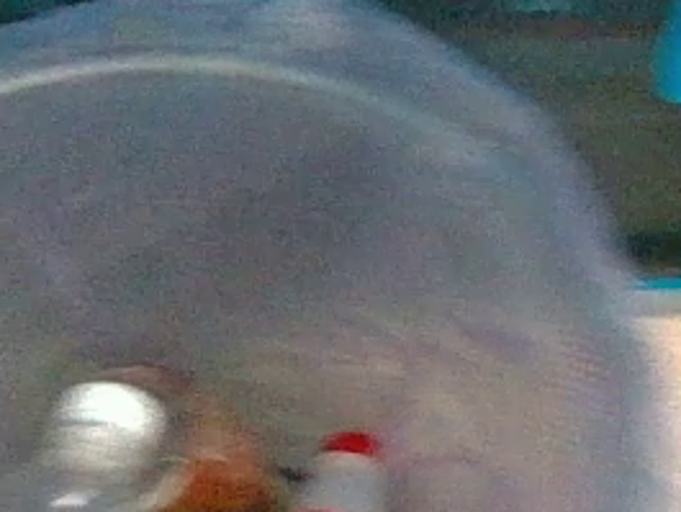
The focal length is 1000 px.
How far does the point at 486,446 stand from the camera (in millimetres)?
359

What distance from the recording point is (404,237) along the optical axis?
0.33 meters

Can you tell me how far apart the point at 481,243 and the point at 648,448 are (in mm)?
89

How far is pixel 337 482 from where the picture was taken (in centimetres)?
42.4

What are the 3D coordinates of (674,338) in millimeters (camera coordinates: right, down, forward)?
(205, 50, 596)

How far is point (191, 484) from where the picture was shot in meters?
0.39

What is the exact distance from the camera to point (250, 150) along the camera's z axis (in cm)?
34.7

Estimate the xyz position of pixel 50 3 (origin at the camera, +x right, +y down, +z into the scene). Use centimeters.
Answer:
(-12.4, -10.8, 44.7)

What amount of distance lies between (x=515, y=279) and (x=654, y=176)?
304 millimetres

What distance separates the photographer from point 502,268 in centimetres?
29.4

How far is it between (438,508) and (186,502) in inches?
4.39

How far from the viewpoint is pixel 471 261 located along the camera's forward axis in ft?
1.01

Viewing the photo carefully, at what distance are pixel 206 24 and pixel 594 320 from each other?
0.15 metres

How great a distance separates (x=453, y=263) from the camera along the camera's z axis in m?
0.32

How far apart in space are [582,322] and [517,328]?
0.120 feet

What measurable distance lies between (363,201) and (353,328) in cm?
7.8

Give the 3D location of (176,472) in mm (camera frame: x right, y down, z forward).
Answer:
(-61, 81, 380)

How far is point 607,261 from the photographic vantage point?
262 millimetres
